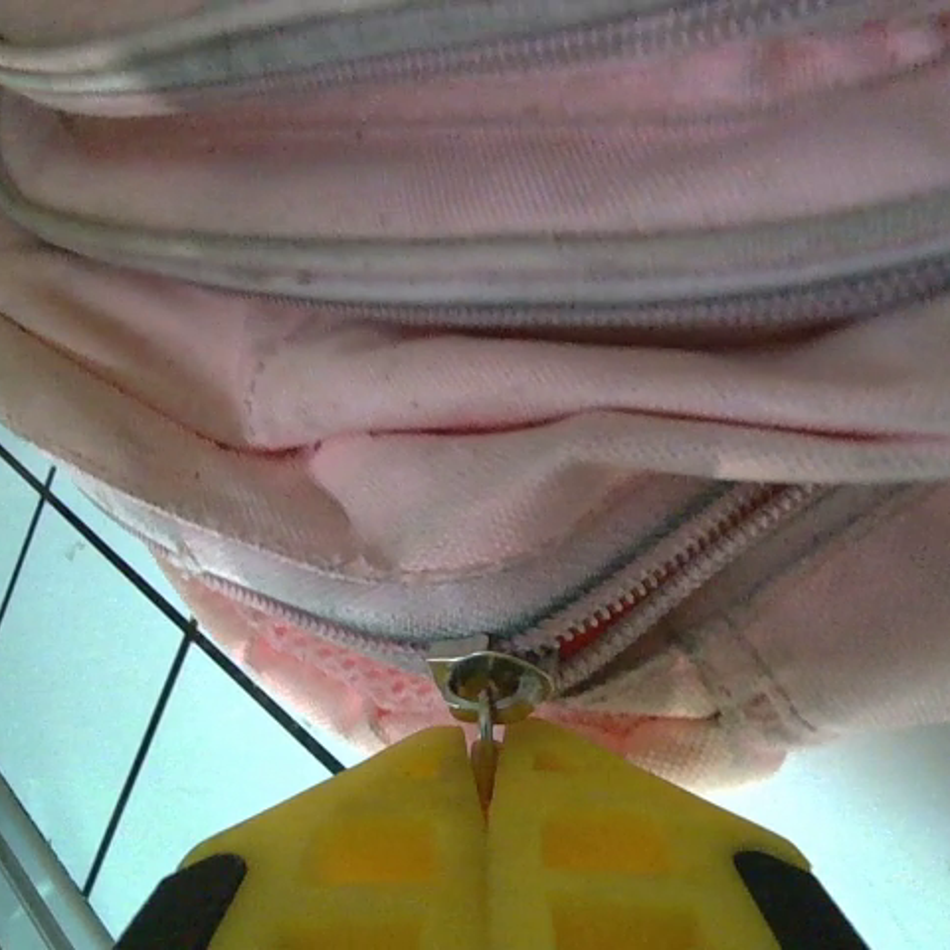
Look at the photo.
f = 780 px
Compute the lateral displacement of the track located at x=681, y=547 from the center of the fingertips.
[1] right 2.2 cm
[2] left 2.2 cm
[1]
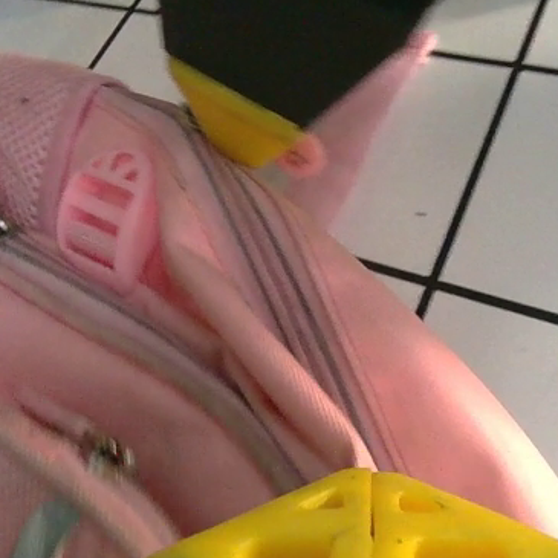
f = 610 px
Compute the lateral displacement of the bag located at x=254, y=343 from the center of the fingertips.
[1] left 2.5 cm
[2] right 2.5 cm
[1]
